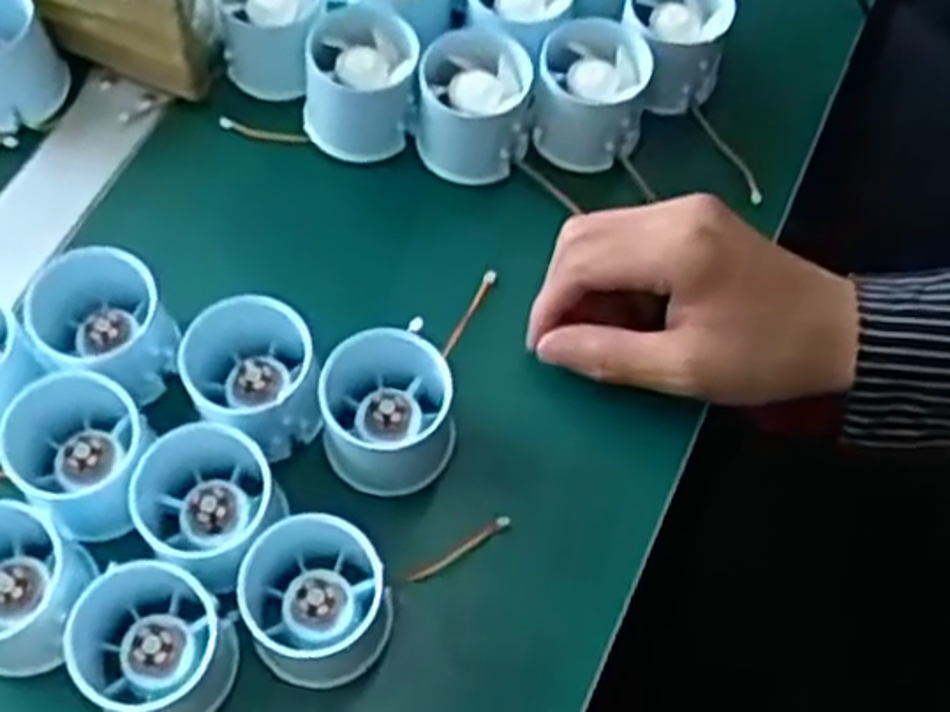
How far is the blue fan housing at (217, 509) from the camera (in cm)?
44.4
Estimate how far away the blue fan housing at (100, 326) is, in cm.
46.9
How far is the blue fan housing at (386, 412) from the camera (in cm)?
45.8
